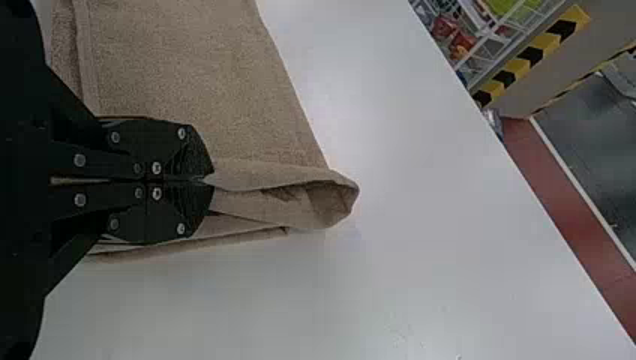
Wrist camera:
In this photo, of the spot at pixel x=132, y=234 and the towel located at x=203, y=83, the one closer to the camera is the spot at pixel x=132, y=234.
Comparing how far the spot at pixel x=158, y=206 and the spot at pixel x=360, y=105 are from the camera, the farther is the spot at pixel x=360, y=105.
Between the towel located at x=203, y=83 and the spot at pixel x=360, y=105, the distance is 17.6 cm.
